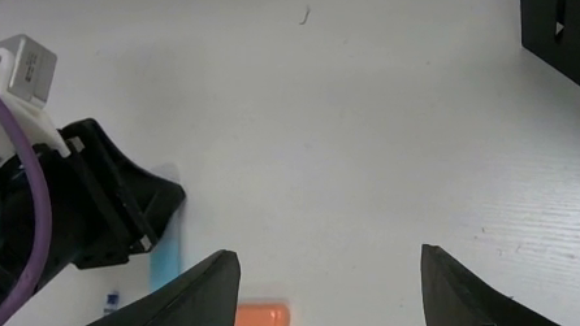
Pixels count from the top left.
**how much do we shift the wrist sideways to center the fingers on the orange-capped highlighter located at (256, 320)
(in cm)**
Estimate: 5.9 cm to the left.

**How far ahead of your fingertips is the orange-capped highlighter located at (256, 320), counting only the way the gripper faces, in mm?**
Around 87 mm to go.

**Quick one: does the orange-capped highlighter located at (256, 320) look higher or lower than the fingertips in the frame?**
In the frame, the orange-capped highlighter located at (256, 320) appears lower than the fingertips.

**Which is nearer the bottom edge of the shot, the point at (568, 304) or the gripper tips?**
The point at (568, 304) is nearer the bottom of the shot than the gripper tips.

